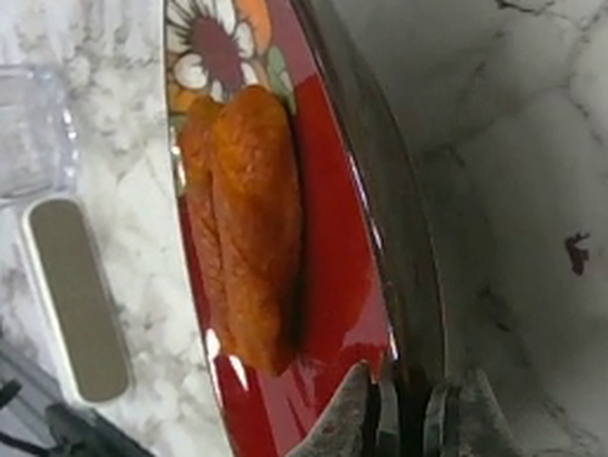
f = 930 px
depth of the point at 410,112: 22.5 cm
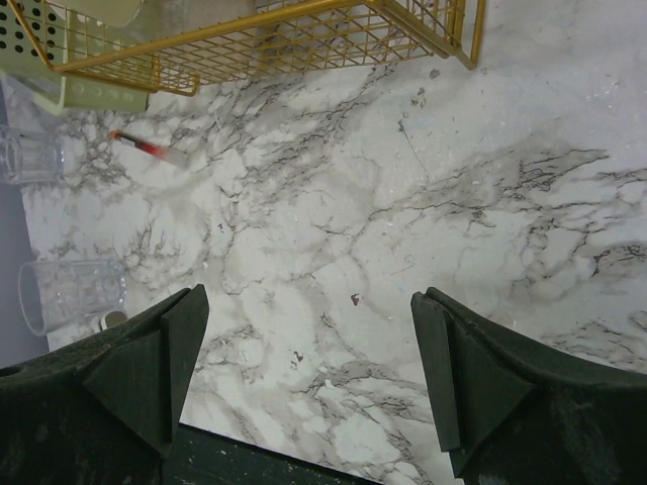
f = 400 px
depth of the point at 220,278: 37.6 cm
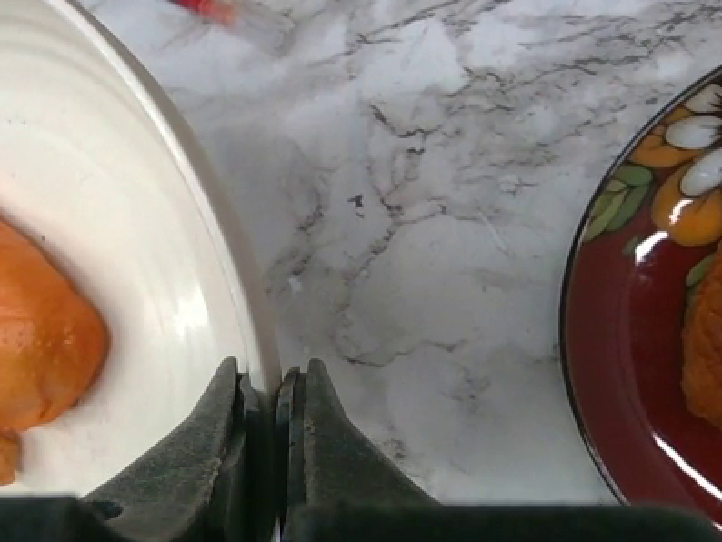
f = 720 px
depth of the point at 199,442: 9.6 cm
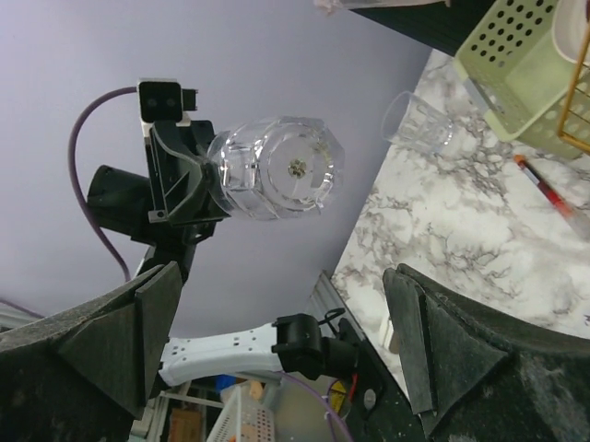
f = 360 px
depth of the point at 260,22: 70.9 cm
